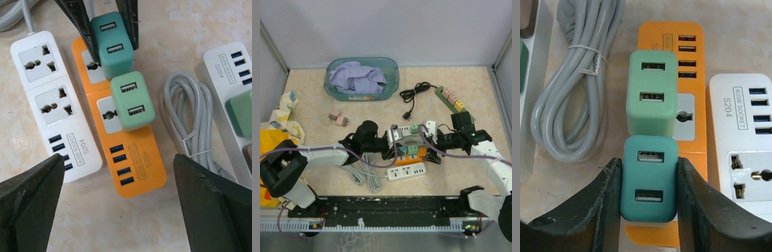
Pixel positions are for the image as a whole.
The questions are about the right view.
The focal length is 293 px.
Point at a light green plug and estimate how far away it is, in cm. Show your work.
Position in the image: (652, 90)
Opposite edges: (627, 92), (677, 94)
Apparent size = √((677 - 627)² + (94 - 92)²) = 50 px
Physical size ≈ 2.5 cm
Depth = focal length × physical size / apparent size = 293 × 2.5 / 50 = 14.7 cm
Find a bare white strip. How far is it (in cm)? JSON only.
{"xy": [750, 142], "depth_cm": 20.2}
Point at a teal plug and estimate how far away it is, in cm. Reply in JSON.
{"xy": [649, 179], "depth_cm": 13.0}
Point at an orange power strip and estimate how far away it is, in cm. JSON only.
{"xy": [656, 37], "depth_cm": 20.8}
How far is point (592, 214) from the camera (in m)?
0.08
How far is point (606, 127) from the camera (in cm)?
22.9
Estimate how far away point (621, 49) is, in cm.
25.9
